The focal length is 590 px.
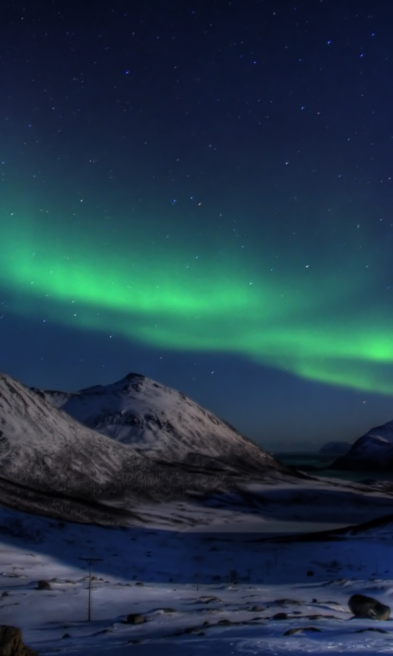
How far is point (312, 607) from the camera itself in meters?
40.9

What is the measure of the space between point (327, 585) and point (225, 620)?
31241 millimetres

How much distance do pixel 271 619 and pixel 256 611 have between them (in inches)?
301

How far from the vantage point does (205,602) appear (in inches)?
1836

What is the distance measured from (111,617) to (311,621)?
15.6m

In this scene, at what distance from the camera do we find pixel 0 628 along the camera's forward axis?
64.5ft

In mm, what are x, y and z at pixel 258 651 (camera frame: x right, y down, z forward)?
(2411, 12605, 23234)

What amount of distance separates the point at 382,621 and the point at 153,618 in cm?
1318

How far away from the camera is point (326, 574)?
261ft

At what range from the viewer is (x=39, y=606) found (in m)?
43.0

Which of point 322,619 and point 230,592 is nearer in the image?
point 322,619

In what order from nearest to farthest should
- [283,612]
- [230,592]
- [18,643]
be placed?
[18,643]
[283,612]
[230,592]

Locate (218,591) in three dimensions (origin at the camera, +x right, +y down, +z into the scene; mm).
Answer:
(2179, 26299, 59531)

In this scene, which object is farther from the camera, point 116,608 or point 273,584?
point 273,584

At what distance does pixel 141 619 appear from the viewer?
34375 millimetres

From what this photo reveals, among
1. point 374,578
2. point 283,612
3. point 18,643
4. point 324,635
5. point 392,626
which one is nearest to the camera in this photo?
point 18,643

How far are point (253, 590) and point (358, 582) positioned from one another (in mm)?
10630

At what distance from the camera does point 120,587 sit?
2245 inches

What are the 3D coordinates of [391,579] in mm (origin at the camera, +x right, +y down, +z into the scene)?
(19966, 25732, 60906)

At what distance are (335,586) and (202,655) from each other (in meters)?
39.2

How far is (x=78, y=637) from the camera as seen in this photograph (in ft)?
100

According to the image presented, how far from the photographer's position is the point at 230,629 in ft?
93.7

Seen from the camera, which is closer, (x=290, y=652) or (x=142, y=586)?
(x=290, y=652)
